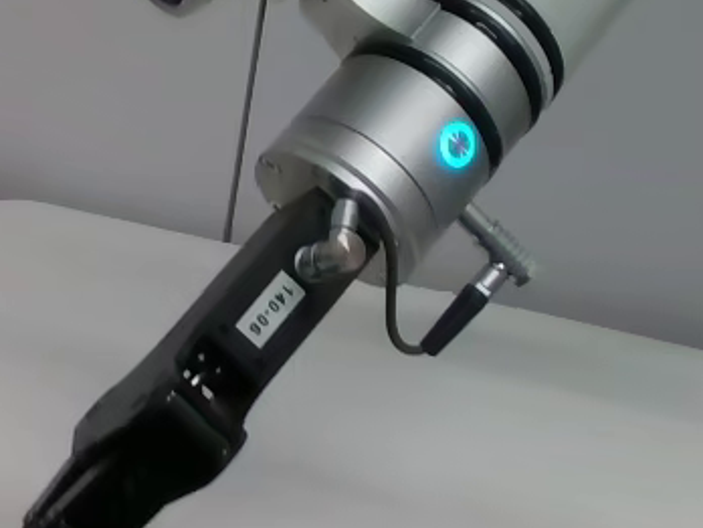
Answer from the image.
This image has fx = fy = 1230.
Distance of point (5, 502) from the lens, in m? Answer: 0.462 m.
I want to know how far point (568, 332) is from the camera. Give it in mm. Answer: 775 mm.
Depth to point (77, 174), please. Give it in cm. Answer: 85.1 cm.
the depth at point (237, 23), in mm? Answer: 805 mm.
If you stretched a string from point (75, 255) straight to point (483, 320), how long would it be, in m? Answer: 0.254 m.
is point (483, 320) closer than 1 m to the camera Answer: Yes.
